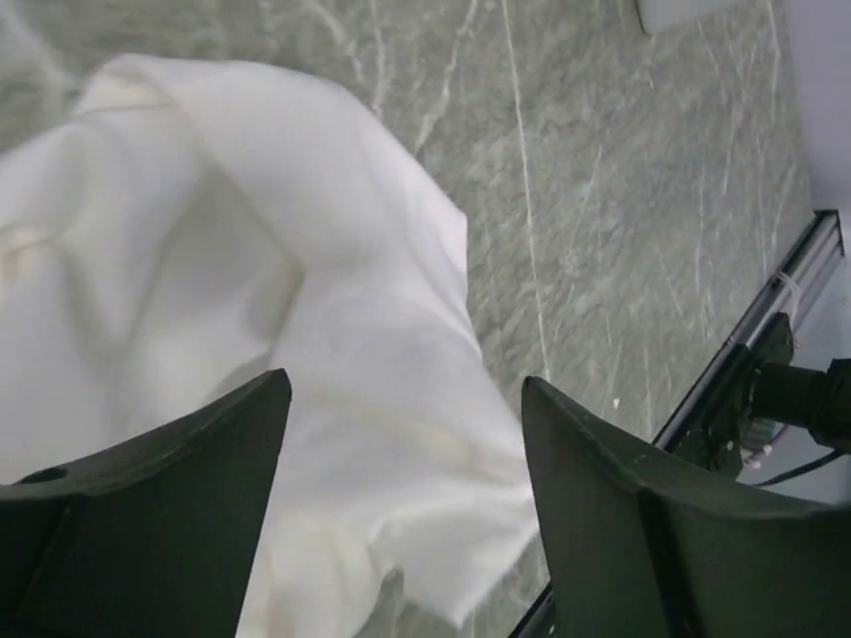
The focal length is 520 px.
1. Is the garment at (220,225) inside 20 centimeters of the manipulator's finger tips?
yes
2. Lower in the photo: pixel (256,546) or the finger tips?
pixel (256,546)
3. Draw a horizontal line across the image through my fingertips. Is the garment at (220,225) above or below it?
above
